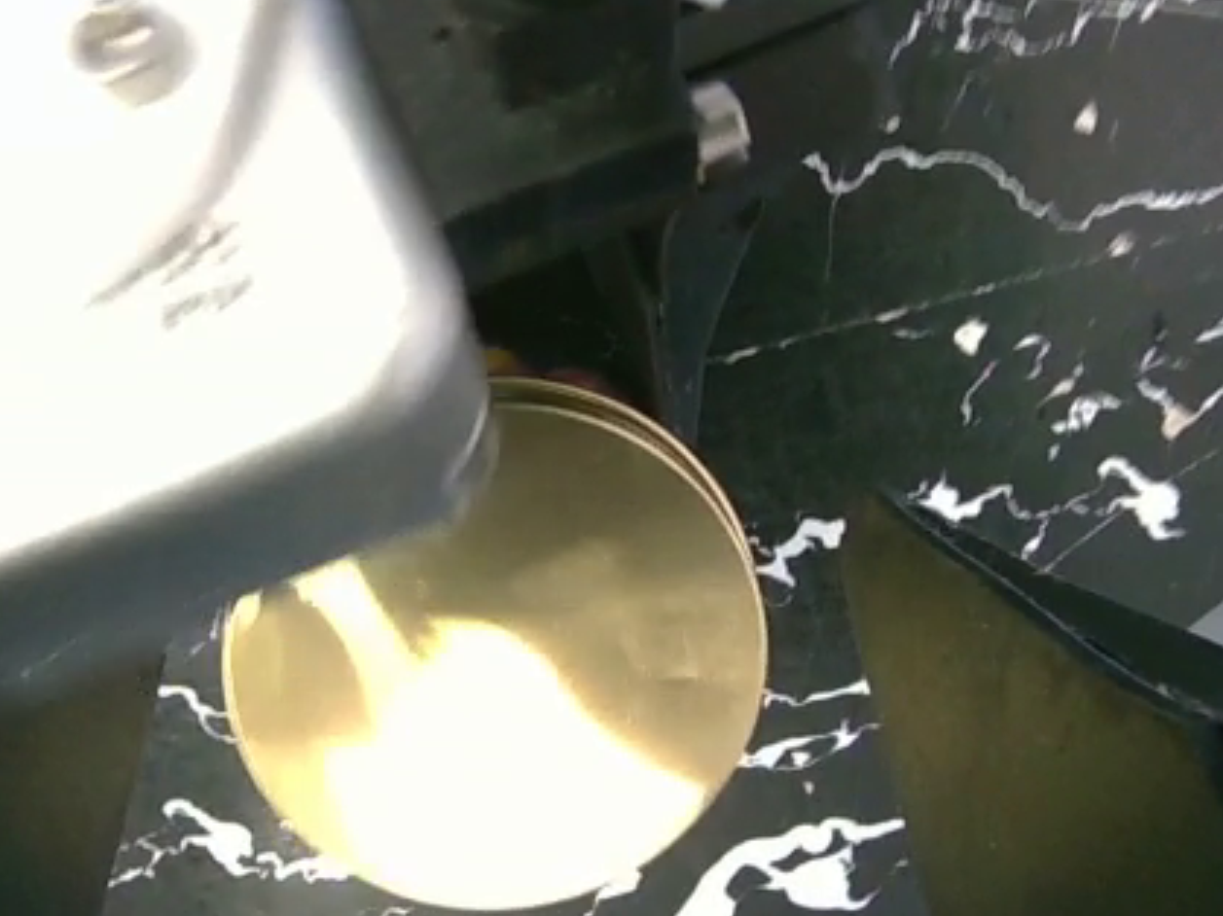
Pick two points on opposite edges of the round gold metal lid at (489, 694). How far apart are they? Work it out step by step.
Actual span ~ 8.2 cm
Edges: (314, 845), (721, 495)
Span in the image = sqrt((721 - 314)**2 + (845 - 495)**2) = 537 px
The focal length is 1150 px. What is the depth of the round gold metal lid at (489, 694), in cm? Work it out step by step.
Depth = focal length * actual span / span in the image = 1150 * 8.2 / 537 = 17.6 cm
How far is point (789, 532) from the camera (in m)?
0.239
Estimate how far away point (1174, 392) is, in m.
0.238
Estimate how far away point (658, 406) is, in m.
0.197
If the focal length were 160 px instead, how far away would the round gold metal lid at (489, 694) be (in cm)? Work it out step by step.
Depth = focal length * actual span / span in the image = 160 * 8.2 / 537 = 2.4 cm
